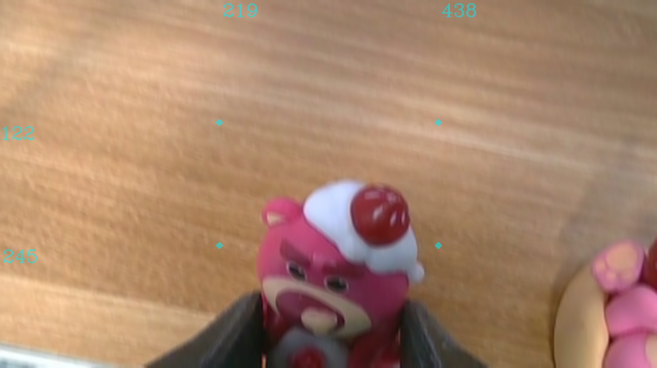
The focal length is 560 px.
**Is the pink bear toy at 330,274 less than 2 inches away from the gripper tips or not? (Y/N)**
Y

